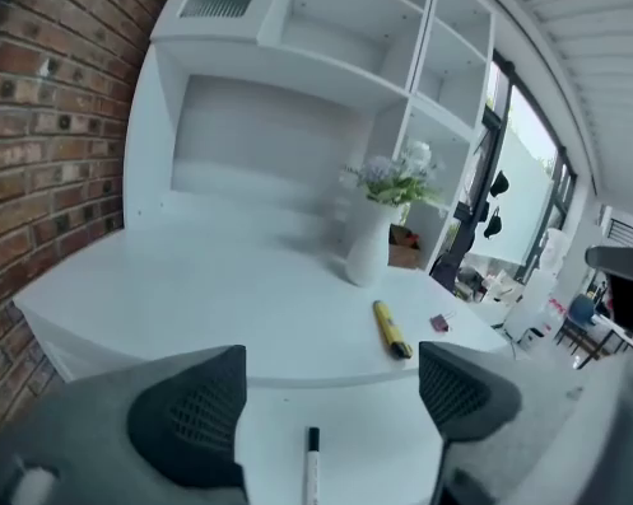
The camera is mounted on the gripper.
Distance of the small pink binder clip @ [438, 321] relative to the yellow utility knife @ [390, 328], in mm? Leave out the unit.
144
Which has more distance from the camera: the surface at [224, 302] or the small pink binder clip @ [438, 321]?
small pink binder clip @ [438, 321]
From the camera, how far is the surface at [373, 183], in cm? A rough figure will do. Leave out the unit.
36
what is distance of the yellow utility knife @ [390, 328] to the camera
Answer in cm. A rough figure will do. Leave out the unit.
30
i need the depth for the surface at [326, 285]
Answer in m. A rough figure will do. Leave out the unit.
0.43
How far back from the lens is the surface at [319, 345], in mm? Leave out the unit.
264
